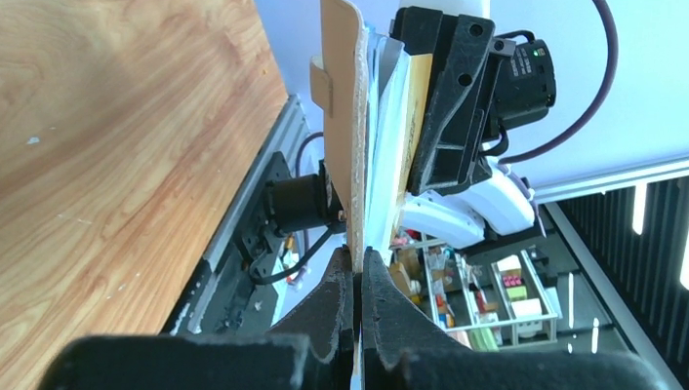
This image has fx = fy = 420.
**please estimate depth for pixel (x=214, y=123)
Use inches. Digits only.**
17

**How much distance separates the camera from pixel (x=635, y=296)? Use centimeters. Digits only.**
402

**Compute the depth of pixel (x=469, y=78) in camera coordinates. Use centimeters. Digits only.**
24

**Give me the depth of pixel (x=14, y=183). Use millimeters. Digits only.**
206

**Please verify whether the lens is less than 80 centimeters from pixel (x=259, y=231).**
Yes.

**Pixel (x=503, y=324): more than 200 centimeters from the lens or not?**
Yes.

